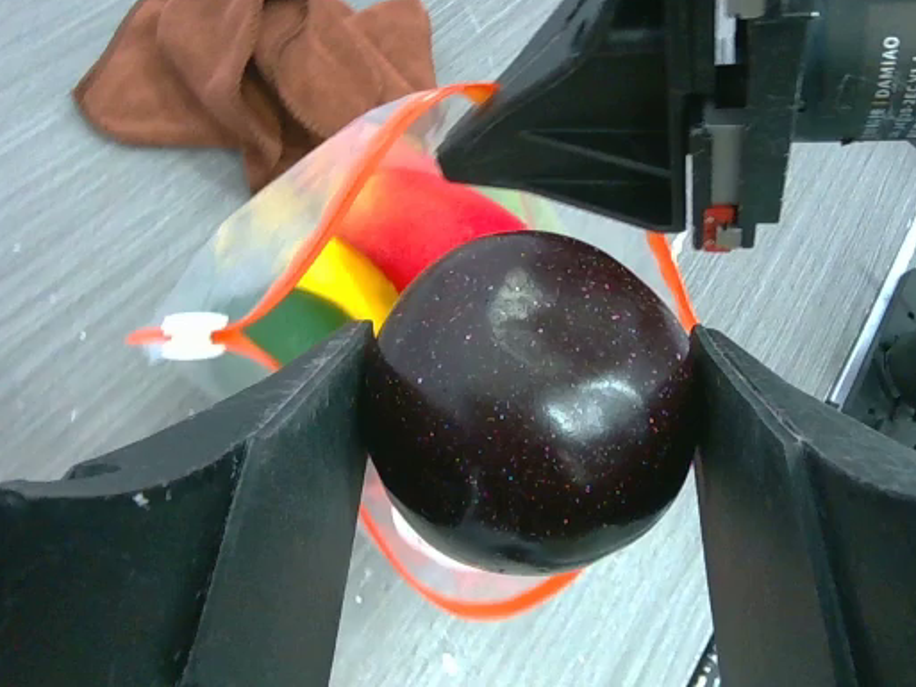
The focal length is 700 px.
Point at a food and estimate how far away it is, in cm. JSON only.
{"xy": [529, 414], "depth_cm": 11.0}
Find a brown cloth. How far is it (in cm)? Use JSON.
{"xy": [256, 63], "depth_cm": 40.7}
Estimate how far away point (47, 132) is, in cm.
40.8
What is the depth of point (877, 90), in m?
0.153
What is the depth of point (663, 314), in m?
0.133
